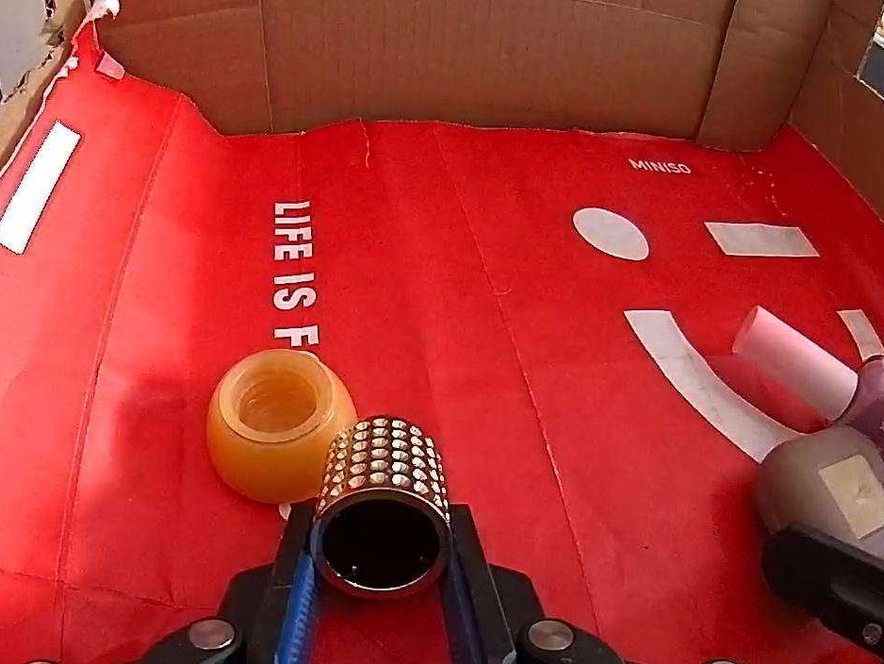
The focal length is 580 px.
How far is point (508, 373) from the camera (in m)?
0.159
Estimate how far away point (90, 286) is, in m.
0.145
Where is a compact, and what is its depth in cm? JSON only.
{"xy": [839, 496], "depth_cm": 11.0}
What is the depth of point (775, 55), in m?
0.211
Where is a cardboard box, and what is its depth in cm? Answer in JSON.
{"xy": [477, 302], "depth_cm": 17.6}
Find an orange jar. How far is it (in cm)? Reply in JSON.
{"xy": [279, 424], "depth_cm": 13.1}
